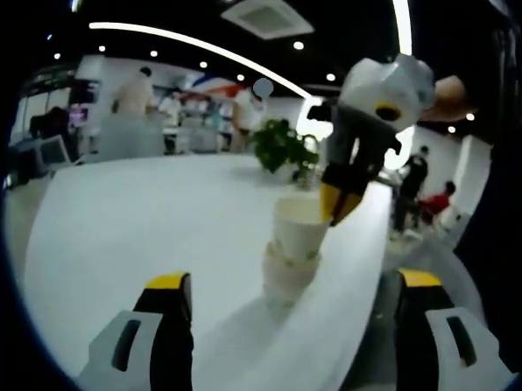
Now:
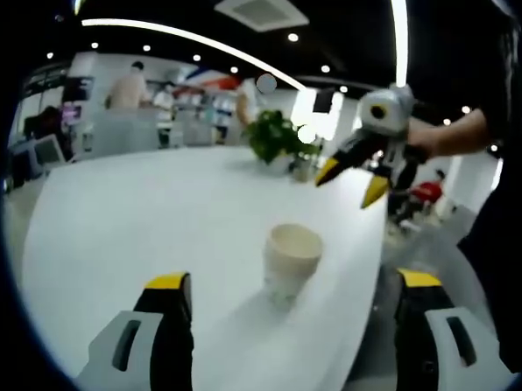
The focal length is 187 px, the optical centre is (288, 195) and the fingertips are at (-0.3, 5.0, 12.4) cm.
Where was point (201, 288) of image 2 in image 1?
[201, 291]
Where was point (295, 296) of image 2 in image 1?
[294, 300]
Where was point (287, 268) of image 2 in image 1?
[287, 271]
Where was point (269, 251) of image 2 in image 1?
[269, 257]
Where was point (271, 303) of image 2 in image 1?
[270, 309]
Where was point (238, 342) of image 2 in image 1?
[237, 345]
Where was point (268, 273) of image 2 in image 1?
[268, 279]
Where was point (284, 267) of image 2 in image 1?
[284, 271]
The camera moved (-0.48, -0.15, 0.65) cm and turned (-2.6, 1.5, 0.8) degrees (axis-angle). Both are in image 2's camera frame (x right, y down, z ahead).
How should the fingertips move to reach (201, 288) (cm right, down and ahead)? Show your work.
Same point in image 1: (201, 291)
Lens distortion: too large to triangulate
Depth ~ 23.7 cm
Right of the camera ~ -13.3 cm
Down from the camera ~ 14.2 cm
From the fingertips = (right, down, depth) - fingertips = (-13.3, 14.2, 23.7) - (-0.3, 5.0, 12.4) = (-13.0, 9.2, 11.3) cm
Would the fingertips close on that exact spot? no
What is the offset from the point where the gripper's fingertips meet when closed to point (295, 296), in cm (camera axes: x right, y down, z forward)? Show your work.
Same point in image 1: (294, 300)
Lens distortion: too large to triangulate
Depth ~ 23.6 cm
Right of the camera ~ 1.1 cm
Down from the camera ~ 14.2 cm
From the fingertips = (right, down, depth) - fingertips = (1.1, 14.2, 23.6) - (-0.3, 5.0, 12.4) = (1.4, 9.2, 11.2) cm
Would the fingertips close on that exact spot? no
